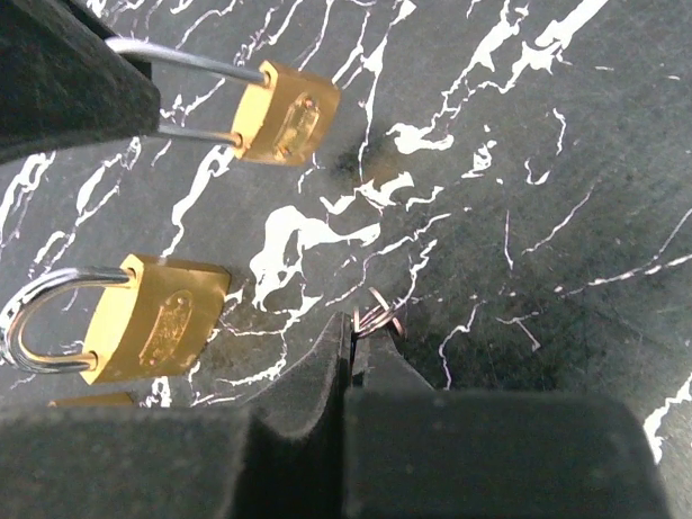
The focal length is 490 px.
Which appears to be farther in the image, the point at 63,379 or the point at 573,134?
the point at 63,379

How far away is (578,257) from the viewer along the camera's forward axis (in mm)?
130

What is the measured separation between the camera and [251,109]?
0.144 metres

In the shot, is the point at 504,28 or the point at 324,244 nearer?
the point at 504,28

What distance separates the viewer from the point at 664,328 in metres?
0.117

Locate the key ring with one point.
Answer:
[378, 319]

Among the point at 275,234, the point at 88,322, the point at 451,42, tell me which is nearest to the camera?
the point at 451,42

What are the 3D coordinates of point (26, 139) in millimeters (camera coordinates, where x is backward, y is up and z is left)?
(-106, 25, 66)

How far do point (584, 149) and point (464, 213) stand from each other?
0.039 meters

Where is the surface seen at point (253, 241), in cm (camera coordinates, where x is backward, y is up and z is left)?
(-19.3, 0.7, 3.5)

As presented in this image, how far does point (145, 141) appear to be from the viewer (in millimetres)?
236

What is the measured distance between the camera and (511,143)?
14.4 centimetres

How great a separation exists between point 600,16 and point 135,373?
192 millimetres

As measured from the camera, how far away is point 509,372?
0.447 feet

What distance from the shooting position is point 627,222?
0.409 ft

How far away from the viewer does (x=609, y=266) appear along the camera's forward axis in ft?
0.413

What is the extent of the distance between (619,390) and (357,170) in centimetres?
10.7

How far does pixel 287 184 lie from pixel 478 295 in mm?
85
